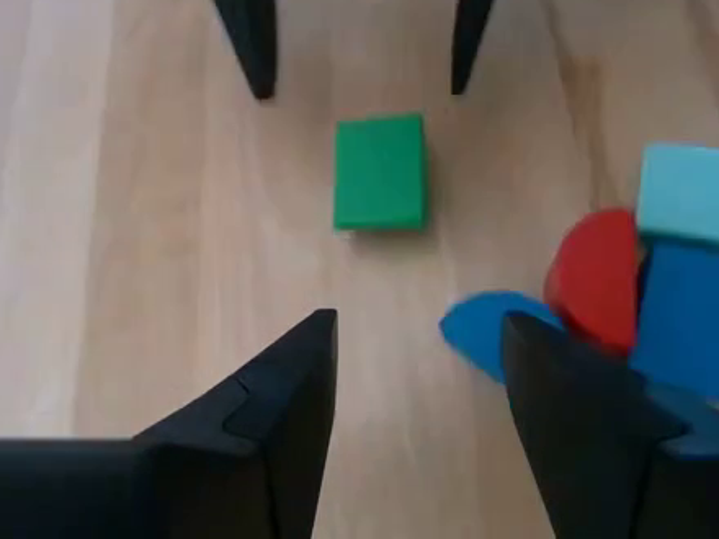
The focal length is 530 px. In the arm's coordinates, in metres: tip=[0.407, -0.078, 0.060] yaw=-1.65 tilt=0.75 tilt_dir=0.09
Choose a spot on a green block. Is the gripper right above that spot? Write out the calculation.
Green block: pixel (378, 157)
Where the gripper would land: (435, 384)
Error right in the picture ≈ -0.015 m
Error up in the picture ≈ 0.069 m
Picture right, in the arm's axes = (cos(yaw), sin(yaw)) = (cos(-1.65), sin(-1.65)) = (-0.079, -0.997)
Picture up, in the arm's axes = (-sin(yaw), cos(yaw)) = (0.997, -0.079)
Move = error right * picture right + error up * picture up = -0.015 * (-0.079, -0.997) + 0.069 * (0.997, -0.079) = (0.070, 0.010) m
New position = tip + move = (0.407, -0.078) + (0.070, 0.010) = (0.477, -0.068) m
Distance to move = sqrt(0.070^2 + 0.010^2) = 0.071 m
Lined up (within 0.02 m)? 0.071 >= 0.02, so no
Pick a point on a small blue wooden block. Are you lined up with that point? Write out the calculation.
Small blue wooden block: pixel (469, 325)
Where the gripper would land: (435, 384)
Error right in the picture ≈ 0.011 m
Error up in the picture ≈ 0.011 m
Picture right, in the arm's axes = (cos(yaw), sin(yaw)) = (cos(-1.65), sin(-1.65)) = (-0.079, -0.997)
Picture up, in the arm's axes = (-sin(yaw), cos(yaw)) = (0.997, -0.079)
Move = error right * picture right + error up * picture up = 0.011 * (-0.079, -0.997) + 0.011 * (0.997, -0.079) = (0.010, -0.012) m
New position = tip + move = (0.407, -0.078) + (0.010, -0.012) = (0.417, -0.090) m
Distance to move = sqrt(0.010^2 + (-0.012)^2) = 0.016 m
Lined up (within 0.02 m)? 0.016 < 0.02, so yes
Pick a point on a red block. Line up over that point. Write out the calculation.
Red block: pixel (589, 285)
Where the gripper would land: (435, 384)
Error right in the picture ≈ 0.043 m
Error up in the picture ≈ 0.019 m
Picture right, in the arm's axes = (cos(yaw), sin(yaw)) = (cos(-1.65), sin(-1.65)) = (-0.079, -0.997)
Picture up, in the arm's axes = (-sin(yaw), cos(yaw)) = (0.997, -0.079)
Move = error right * picture right + error up * picture up = 0.043 * (-0.079, -0.997) + 0.019 * (0.997, -0.079) = (0.016, -0.044) m
New position = tip + move = (0.407, -0.078) + (0.016, -0.044) = (0.423, -0.122) m
Distance to move = sqrt(0.016^2 + (-0.044)^2) = 0.047 m
Lined up already (within 0.02 m)? 0.047 >= 0.02, so no
